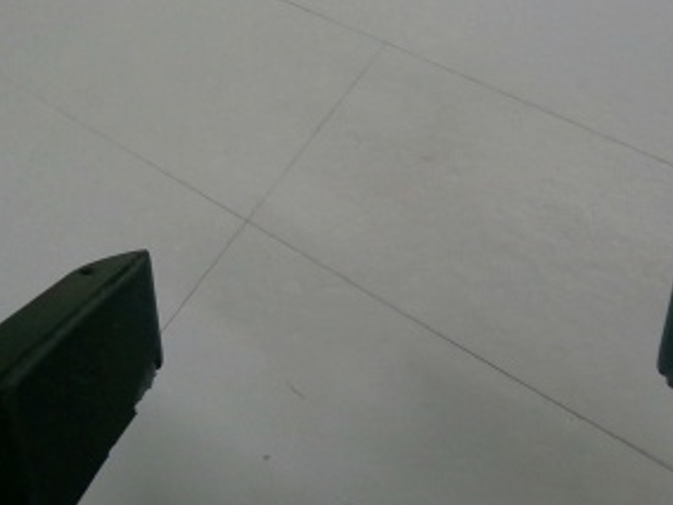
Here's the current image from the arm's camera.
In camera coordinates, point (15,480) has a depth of 6.0 cm.
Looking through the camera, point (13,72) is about 22.3 cm away.
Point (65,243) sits 18.8 cm from the camera.
